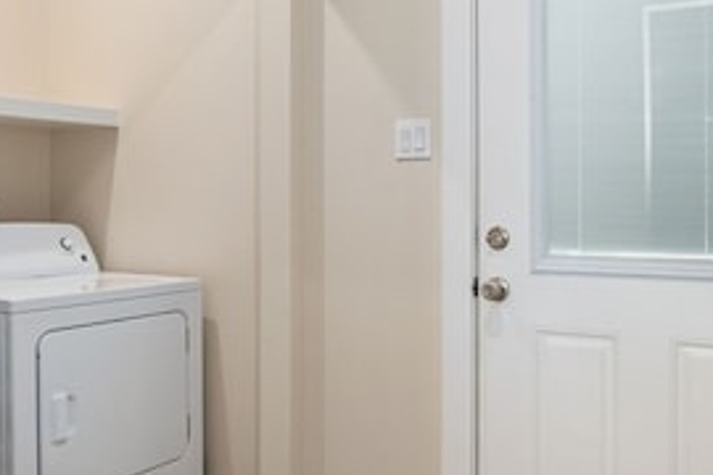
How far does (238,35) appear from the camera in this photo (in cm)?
255

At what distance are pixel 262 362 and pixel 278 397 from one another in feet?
0.38

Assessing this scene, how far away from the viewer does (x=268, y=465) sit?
245 centimetres

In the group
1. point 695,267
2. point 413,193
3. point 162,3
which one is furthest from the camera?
point 162,3

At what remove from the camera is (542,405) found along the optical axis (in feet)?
6.78

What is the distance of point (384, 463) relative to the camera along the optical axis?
2309mm

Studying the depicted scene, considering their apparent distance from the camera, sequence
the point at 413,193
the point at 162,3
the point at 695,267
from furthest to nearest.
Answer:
1. the point at 162,3
2. the point at 413,193
3. the point at 695,267

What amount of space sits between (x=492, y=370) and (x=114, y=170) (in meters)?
1.55

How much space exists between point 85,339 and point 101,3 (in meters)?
1.35

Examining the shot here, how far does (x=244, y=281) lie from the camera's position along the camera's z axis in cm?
255

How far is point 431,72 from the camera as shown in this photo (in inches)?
86.1

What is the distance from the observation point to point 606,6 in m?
1.97

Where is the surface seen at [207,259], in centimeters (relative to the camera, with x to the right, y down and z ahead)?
(-50, 7, 263)

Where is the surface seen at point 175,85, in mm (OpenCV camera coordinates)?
(-627, -524, 2691)

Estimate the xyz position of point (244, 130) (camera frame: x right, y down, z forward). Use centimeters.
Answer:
(-37, -35, 253)

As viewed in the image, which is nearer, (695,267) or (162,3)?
(695,267)

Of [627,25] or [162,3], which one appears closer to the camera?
[627,25]

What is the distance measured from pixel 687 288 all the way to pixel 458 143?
0.67 meters

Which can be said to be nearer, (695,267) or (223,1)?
(695,267)

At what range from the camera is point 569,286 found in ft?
6.65

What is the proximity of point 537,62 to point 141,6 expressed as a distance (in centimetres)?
147

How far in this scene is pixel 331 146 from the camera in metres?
2.36

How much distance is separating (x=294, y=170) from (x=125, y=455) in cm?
97
